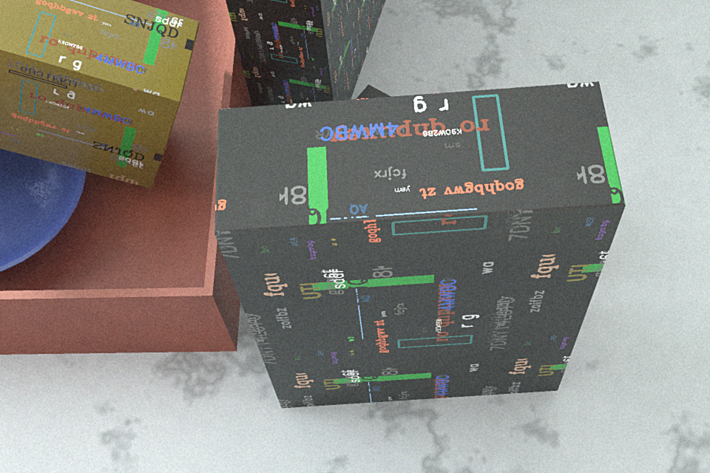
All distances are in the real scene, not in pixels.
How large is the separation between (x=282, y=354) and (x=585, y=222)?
0.562ft

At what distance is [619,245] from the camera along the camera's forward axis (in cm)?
57.3

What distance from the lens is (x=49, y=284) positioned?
22.79 inches

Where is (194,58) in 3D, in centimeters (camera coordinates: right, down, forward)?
(-11.1, -12.2, 65.8)

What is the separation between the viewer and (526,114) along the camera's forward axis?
377mm

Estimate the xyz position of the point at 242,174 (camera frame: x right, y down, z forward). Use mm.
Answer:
(-44, -24, 371)

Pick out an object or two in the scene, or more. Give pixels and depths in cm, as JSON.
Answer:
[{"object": "box", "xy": [417, 239], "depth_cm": 37.1}]

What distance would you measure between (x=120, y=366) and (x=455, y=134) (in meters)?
0.28

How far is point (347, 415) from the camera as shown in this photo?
0.53m

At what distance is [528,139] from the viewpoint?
371mm

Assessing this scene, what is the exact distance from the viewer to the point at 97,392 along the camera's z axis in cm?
54.7

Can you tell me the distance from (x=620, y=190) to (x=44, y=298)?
0.974 feet

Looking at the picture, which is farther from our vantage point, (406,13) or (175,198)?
(406,13)

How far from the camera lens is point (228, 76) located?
557mm

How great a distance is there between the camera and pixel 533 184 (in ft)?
1.19

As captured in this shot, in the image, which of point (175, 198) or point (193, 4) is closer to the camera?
point (175, 198)

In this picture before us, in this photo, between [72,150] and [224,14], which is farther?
[224,14]

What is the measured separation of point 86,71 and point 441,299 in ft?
0.75
